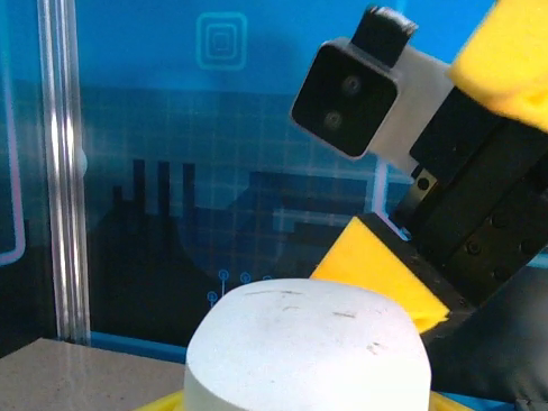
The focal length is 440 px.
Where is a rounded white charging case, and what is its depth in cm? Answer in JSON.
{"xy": [307, 382], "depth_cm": 5.9}
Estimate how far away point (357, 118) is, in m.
0.176
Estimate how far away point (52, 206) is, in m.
0.699
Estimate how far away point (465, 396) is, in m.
0.639
